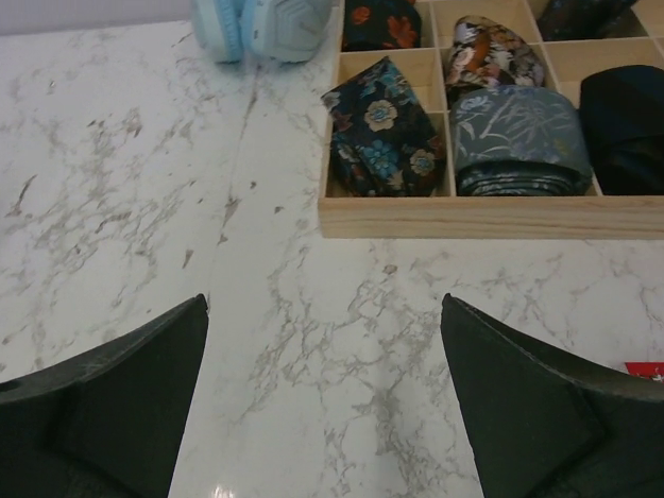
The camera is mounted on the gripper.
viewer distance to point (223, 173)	17.6 in
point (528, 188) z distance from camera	13.3 in
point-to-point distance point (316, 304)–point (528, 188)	7.8 in
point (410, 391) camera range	11.8 in
